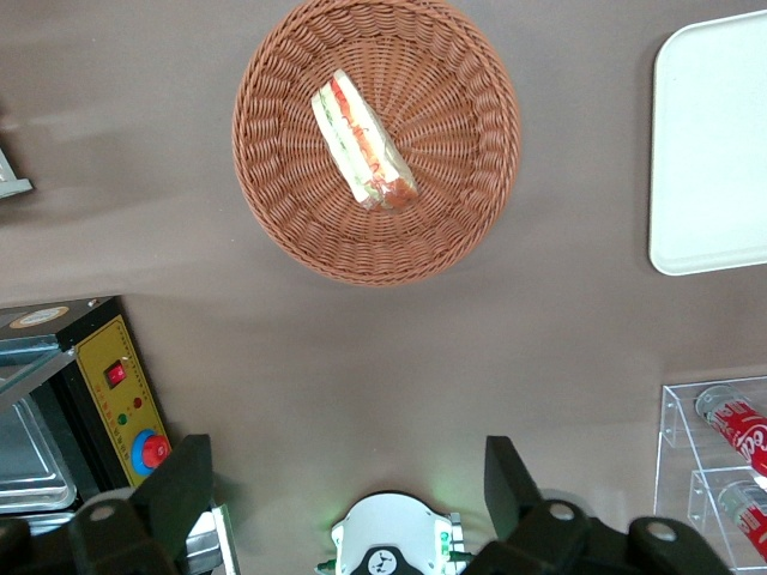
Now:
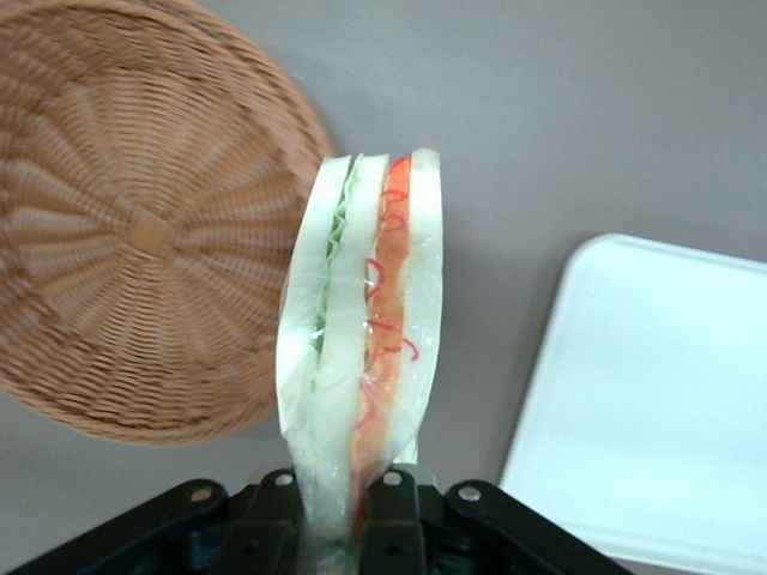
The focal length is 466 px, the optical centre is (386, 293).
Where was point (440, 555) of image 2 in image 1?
on the gripper
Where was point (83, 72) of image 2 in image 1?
[309, 60]
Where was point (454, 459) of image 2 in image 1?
[610, 235]
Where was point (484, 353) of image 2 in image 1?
[611, 151]
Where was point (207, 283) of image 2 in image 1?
[417, 168]
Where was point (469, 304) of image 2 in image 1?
[590, 120]
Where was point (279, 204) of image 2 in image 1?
[450, 96]
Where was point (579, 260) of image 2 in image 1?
[661, 57]
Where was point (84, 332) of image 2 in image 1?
[347, 231]
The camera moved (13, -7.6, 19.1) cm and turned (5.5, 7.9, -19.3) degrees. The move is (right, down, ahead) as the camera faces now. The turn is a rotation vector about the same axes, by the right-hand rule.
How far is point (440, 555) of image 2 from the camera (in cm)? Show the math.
Match in image 1: it moves with the camera, so can't triangulate
Depth ≈ 10.7 cm
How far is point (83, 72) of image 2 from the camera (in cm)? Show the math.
Match in image 1: (309, 60)
Lens distortion: small
With the camera's turn undone = (309, 60) rotated by (-5.5, -7.9, 19.3) degrees = (321, 86)
Parallax in x = 321 - 83 = 238 px
Pixels from centre = 321 - 386 = -65 px
Depth = (focal length * move right - pixels from centre * move ahead) / parallax = (466 * 13 - (-65) * 19.1) / 238 = (6058 - (-1241.5)) / 238 = 7299.5 / 238 = 30.7 cm
